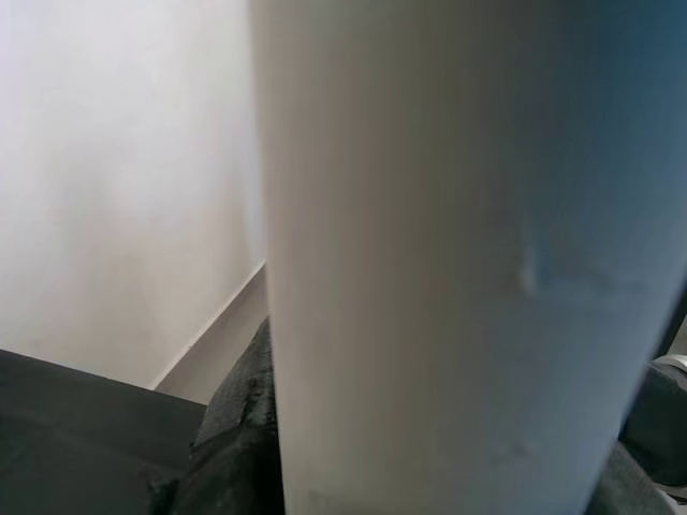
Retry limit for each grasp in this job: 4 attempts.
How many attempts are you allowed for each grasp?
4 attempts
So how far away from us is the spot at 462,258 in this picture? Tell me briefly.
Close to 51mm.
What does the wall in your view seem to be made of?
It seems to be made of painted plaster.
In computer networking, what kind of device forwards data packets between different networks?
a router
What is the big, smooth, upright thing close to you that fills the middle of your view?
a pale tube-like object
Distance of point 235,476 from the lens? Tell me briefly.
I'd say 64mm.
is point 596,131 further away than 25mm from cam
yes
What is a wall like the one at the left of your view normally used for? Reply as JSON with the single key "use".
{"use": "enclosing or dividing rooms"}
